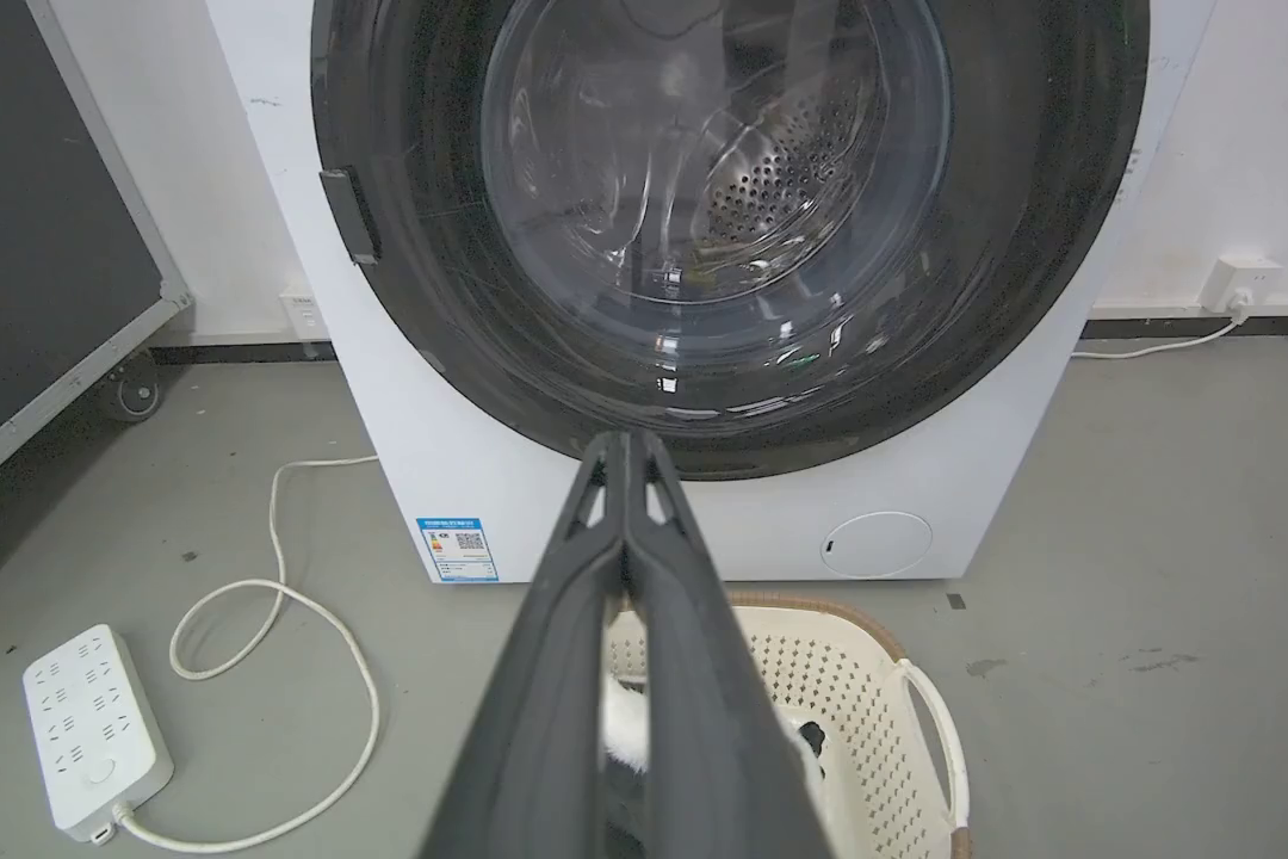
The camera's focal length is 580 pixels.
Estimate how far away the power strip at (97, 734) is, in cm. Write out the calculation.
Actual size ≈ 10.9 cm
Opposite edges: (40, 758), (150, 713)
Size in the image = sqrt((150 - 40)^2 + (758 - 713)^2) = 119 px
Distance from the camera = focal length * actual size / size in the image = 580 * 10.9 / 119 = 53.1 cm
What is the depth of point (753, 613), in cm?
49.9
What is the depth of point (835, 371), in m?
0.43
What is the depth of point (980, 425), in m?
0.51
